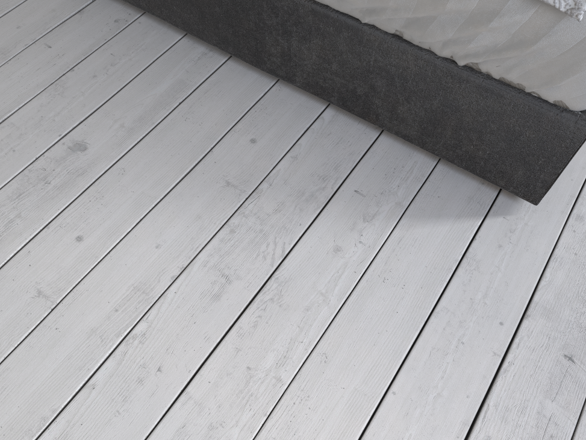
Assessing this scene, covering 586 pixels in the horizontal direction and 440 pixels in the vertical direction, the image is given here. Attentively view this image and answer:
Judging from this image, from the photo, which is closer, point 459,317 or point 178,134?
point 459,317

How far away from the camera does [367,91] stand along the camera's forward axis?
1351 millimetres

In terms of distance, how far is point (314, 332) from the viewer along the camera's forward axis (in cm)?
116

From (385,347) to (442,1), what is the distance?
715 millimetres

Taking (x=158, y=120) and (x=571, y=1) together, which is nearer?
(x=571, y=1)

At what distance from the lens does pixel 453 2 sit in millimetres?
1033

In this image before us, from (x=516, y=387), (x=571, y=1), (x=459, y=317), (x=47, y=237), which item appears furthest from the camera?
(x=47, y=237)

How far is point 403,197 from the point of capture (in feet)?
4.43

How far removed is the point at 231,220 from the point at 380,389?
0.52 meters

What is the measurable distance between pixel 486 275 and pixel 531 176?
9.9 inches

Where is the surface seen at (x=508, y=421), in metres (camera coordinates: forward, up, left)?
(1.07, -0.40, -0.43)

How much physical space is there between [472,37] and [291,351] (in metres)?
0.75

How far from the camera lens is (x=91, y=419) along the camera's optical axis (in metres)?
1.06

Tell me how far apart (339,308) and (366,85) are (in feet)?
1.84

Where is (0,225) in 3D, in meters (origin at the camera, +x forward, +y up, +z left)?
(1.28, -0.01, 0.70)

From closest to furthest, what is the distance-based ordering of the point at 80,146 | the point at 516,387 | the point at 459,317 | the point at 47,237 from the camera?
the point at 516,387, the point at 459,317, the point at 47,237, the point at 80,146

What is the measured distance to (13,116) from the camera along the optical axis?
4.82 ft

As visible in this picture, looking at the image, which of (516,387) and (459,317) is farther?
(459,317)

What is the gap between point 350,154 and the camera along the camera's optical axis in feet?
4.66

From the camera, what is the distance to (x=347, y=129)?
147cm

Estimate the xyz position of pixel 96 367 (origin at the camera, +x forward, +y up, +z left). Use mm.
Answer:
(1109, -306, 406)

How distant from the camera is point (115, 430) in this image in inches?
41.2
